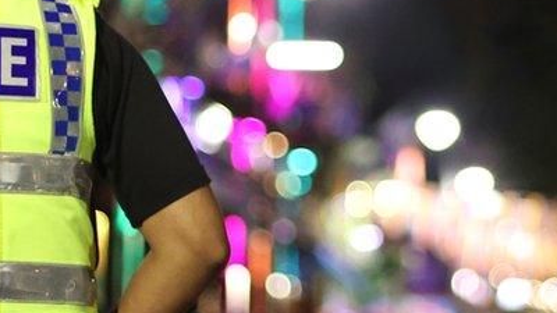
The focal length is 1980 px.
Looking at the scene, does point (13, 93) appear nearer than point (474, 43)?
Yes

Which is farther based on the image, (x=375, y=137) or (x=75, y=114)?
(x=375, y=137)

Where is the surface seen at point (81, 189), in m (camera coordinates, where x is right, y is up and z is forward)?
(-0.32, -0.05, 3.22)

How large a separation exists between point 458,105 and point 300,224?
932 centimetres

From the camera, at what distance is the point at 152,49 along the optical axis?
71.6 ft

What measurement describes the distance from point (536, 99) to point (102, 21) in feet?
81.1

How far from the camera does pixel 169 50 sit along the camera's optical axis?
2408 centimetres

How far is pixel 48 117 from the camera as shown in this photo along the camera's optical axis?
319 cm

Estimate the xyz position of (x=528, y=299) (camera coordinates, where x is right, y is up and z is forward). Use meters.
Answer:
(9.71, -5.57, 76.98)

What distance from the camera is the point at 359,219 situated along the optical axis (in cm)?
5798

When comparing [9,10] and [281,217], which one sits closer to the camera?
[9,10]

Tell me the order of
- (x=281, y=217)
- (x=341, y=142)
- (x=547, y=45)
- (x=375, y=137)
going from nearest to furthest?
(x=547, y=45) < (x=281, y=217) < (x=341, y=142) < (x=375, y=137)

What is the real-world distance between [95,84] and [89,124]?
2.7 inches

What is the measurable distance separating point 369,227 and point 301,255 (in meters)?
15.6

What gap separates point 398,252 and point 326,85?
104 ft

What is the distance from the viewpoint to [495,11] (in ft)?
88.7

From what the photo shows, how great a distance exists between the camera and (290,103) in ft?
139

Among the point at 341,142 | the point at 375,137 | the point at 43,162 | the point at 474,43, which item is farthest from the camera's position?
the point at 375,137

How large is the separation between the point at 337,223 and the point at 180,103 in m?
30.0

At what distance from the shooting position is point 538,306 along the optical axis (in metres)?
74.8

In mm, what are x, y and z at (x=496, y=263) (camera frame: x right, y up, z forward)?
(7140, -3513, 64910)

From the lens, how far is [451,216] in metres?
61.3

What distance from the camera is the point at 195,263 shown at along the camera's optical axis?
3221mm
